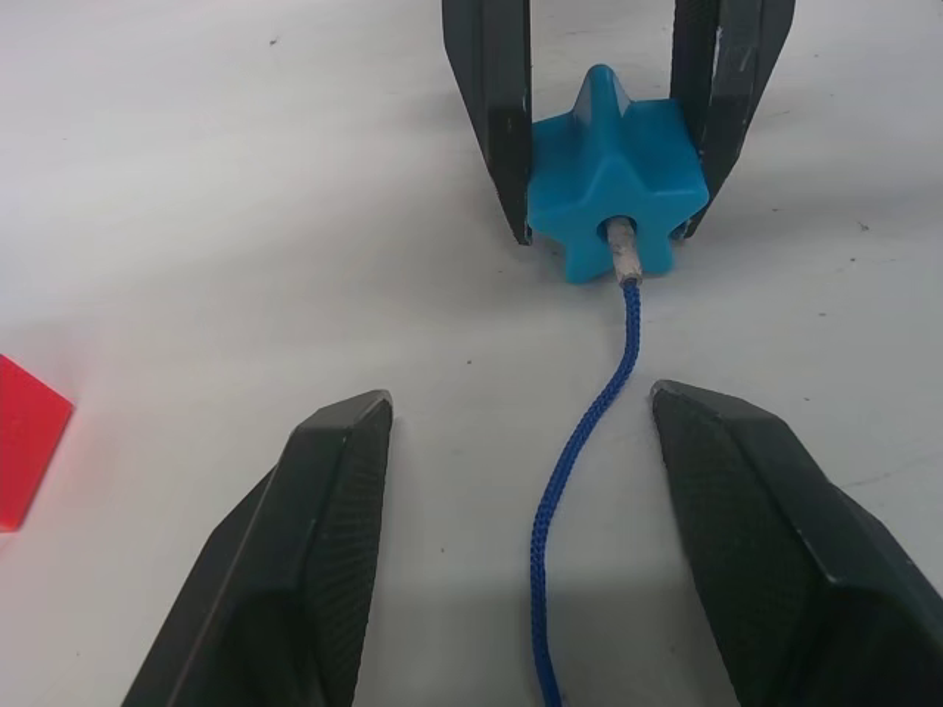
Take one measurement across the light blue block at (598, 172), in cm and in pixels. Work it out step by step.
True size ~ 2.9 cm
Endpoints: (530, 180), (697, 161)
Apparent size = sqrt((697 - 530)**2 + (180 - 161)**2) = 168 px
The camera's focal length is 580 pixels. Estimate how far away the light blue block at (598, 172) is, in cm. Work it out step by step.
Depth = focal length * true size / apparent size = 580 * 2.9 / 168 = 10.0 cm
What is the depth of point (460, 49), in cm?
10.0
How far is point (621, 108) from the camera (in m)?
0.100
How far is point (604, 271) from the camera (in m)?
0.115
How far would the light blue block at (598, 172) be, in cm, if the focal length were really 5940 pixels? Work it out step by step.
Depth = focal length * true size / apparent size = 5940 * 2.9 / 168 = 102.5 cm
